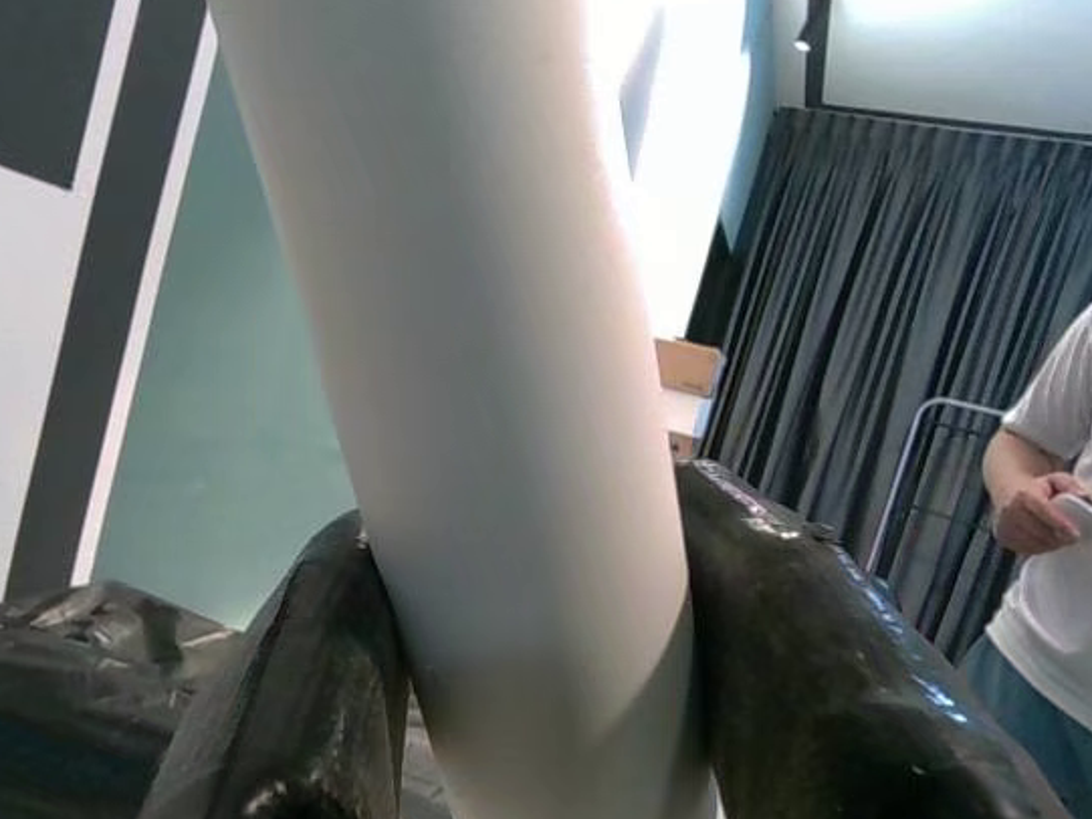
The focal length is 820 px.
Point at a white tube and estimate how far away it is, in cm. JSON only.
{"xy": [424, 120], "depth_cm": 6.1}
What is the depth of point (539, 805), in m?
0.076
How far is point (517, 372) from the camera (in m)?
0.066
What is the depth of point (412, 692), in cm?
8.1
